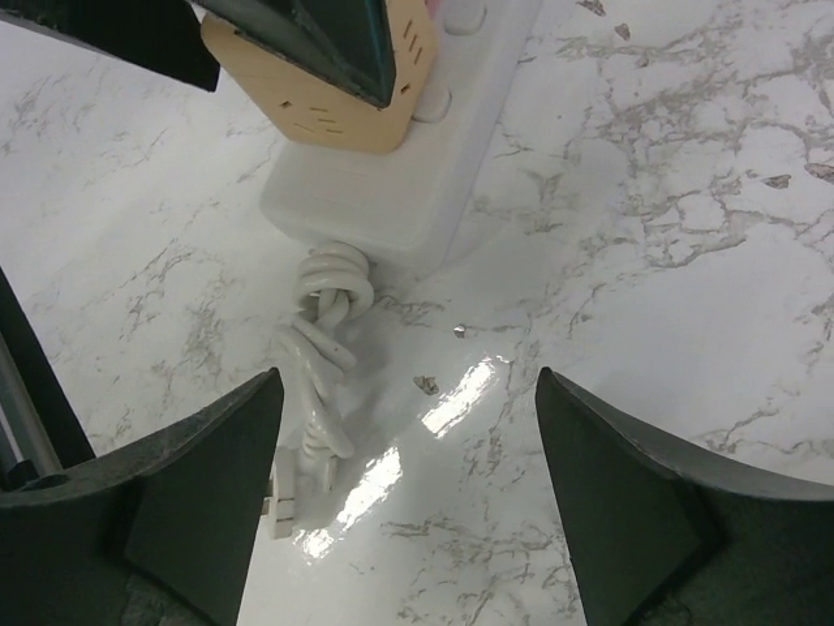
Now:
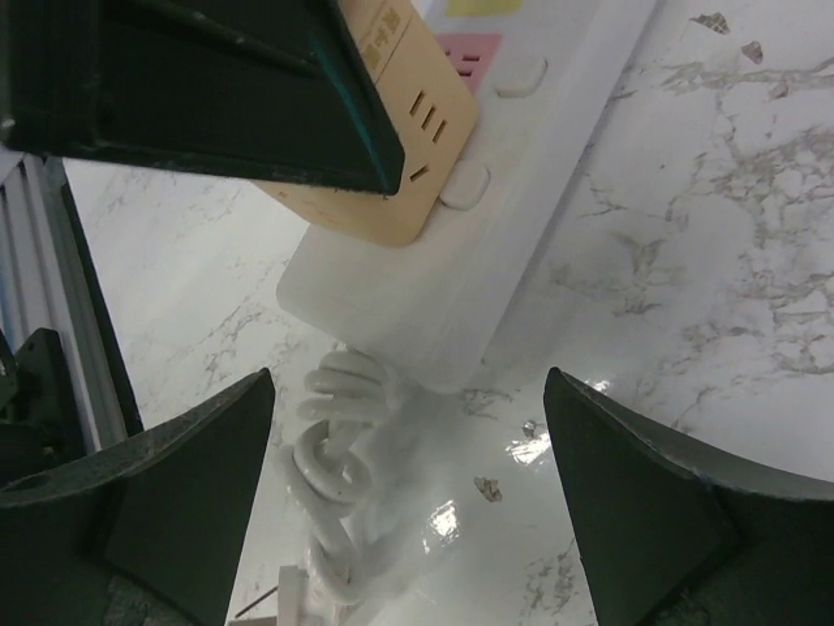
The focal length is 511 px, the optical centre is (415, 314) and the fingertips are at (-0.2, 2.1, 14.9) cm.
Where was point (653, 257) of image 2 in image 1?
[555, 187]
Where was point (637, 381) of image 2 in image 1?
[547, 284]
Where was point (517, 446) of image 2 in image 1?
[450, 347]
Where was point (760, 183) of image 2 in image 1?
[631, 130]
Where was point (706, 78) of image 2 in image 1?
[590, 49]
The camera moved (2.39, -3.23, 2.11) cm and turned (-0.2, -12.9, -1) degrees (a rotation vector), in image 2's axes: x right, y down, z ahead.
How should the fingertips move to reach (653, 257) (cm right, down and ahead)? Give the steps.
In image 1: (555, 187)
Lens distortion: small
With the camera's turn undone = (555, 187) rotated by (0.2, 12.9, 1) degrees = (692, 177)
Parallax in y = 177 - 257 = -80 px
Pixels from centre = 177 - 314 = -137 px
Depth = (focal length × move down - pixels from centre × move ahead) / parallax = (511 × (-3.23) - (-137) × 2.11) / (-80) = (-1650.53 - (-289.07)) / (-80) = -1361.46 / (-80) = 17.0 cm
Right of the camera = (x - centre x) × depth / focal length = (653 - 415) × 17.0 / 511 = 7.9 cm
Down from the camera = (y - centre y) × depth / focal length = (257 - 314) × 17.0 / 511 = -1.9 cm
Offset = (right, down, depth) - fingertips = (7.9, -1.9, 17.0) - (-0.2, 2.1, 14.9) = (8.1, -4.0, 2.1) cm
If I closed now, would that point be between the fingertips? no
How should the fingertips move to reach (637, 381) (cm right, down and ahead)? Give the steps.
In image 1: (547, 284)
Lens distortion: small
With the camera's turn undone = (547, 284) rotated by (0.2, 12.9, 1) degrees = (680, 283)
Parallax in y = 283 - 381 = -98 px
Pixels from centre = 283 - 314 = -31 px
Depth = (focal length × move down - pixels from centre × move ahead) / parallax = (511 × (-3.23) - (-31) × 2.11) / (-98) = (-1650.53 - (-65.41)) / (-98) = -1585.12 / (-98) = 16.2 cm
Right of the camera = (x - centre x) × depth / focal length = (637 - 415) × 16.2 / 511 = 7.0 cm
Down from the camera = (y - centre y) × depth / focal length = (381 - 314) × 16.2 / 511 = 2.1 cm
Offset = (right, down, depth) - fingertips = (7.0, 2.1, 16.2) - (-0.2, 2.1, 14.9) = (7.2, 0.0, 1.3) cm
If I closed now, would that point be between the fingertips? no
